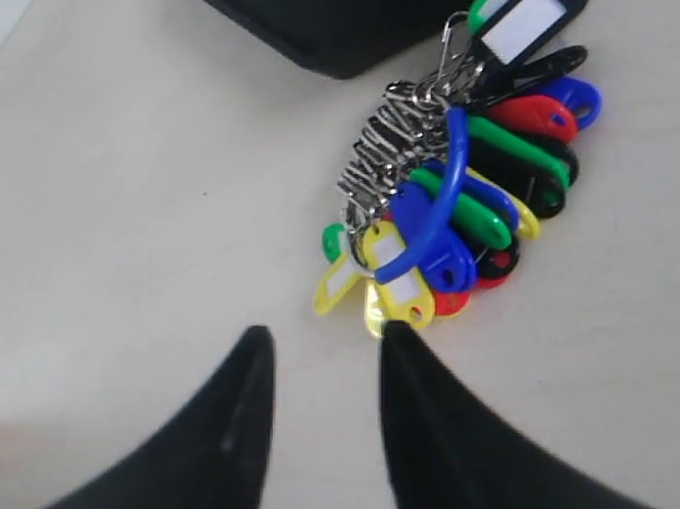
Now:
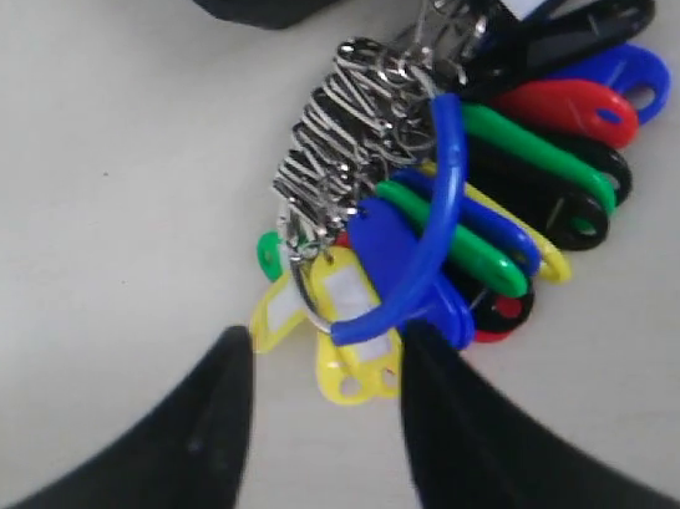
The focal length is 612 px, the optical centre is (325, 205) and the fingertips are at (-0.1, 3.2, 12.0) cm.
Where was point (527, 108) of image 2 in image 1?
[508, 117]
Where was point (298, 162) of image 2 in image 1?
[356, 168]
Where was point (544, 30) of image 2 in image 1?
[521, 71]
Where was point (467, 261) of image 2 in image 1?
[470, 222]
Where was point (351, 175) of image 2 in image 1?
[394, 172]
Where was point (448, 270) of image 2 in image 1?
[459, 233]
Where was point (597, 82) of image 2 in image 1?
[550, 97]
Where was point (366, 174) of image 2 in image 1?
[404, 172]
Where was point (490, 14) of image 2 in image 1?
[486, 60]
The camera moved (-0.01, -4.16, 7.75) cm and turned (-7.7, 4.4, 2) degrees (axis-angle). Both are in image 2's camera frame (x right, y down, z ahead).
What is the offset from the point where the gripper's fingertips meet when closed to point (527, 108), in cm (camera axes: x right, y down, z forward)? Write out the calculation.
Same point in image 1: (508, 117)
Lens distortion: small
Corrected for the turn = (508, 117) rotated by (7.7, -4.4, -2) degrees = (458, 28)
Shift in y = 28 − 108 = -80 px
Pixels from centre = 28 − 205 = -177 px
Depth = (focal length × move down − pixels from centre × move ahead) ÷ shift = (612 × (-4.16) − (-177) × 7.75) ÷ (-80) = (-2545.92 − (-1371.75)) ÷ (-80) = -1174.17 ÷ (-80) = 14.7 cm
Right of the camera = (x − centre x) × depth ÷ focal length = (527 − 325) × 14.7 ÷ 612 = 4.9 cm
Down from the camera = (y − centre y) × depth ÷ focal length = (108 − 205) × 14.7 ÷ 612 = -2.3 cm
From the fingertips = (right, down, depth) − fingertips = (4.9, -2.3, 14.7) − (-0.1, 3.2, 12.0) = (5.0, -5.5, 2.7) cm
If I closed now, would that point be between the fingertips? no
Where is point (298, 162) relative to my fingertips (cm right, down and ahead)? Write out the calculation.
Same point in image 1: (356, 168)
Lens distortion: small
Corrected for the turn = (356, 168) rotated by (7.7, -4.4, -2) degrees = (306, 84)
Shift in y = 84 − 162 = -78 px
Pixels from centre = 84 − 205 = -121 px
Depth = (focal length × move down − pixels from centre × move ahead) ÷ shift = (612 × (-4.16) − (-121) × 7.75) ÷ (-78) = (-2545.92 − (-937.75)) ÷ (-78) = -1608.17 ÷ (-78) = 20.6 cm
Right of the camera = (x − centre x) × depth ÷ focal length = (298 − 325) × 20.6 ÷ 612 = -0.9 cm
Down from the camera = (y − centre y) × depth ÷ focal length = (162 − 205) × 20.6 ÷ 612 = -1.4 cm
From the fingertips = (right, down, depth) − fingertips = (-0.9, -1.4, 20.6) − (-0.1, 3.2, 12.0) = (-0.8, -4.6, 8.6) cm
If I closed now, would that point be between the fingertips? no
